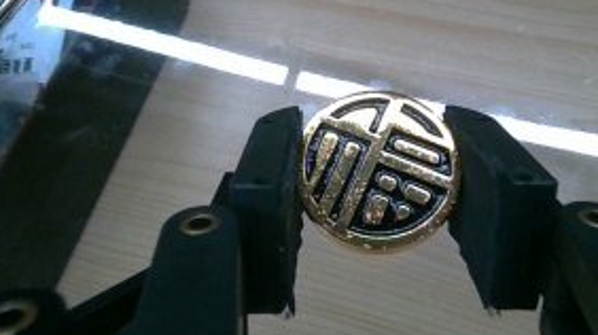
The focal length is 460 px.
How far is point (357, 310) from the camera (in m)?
0.20
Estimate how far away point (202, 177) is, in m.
0.23
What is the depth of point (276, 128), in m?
0.09
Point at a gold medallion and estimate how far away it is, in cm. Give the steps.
Position in the image: (380, 162)
Endpoints: (379, 94), (379, 251)
Span in pixels = 251 - 94 = 157 px
Actual span ≈ 3.0 cm
Depth = focal length × actual span / span in pixels = 460 × 3.0 / 157 = 8.8 cm
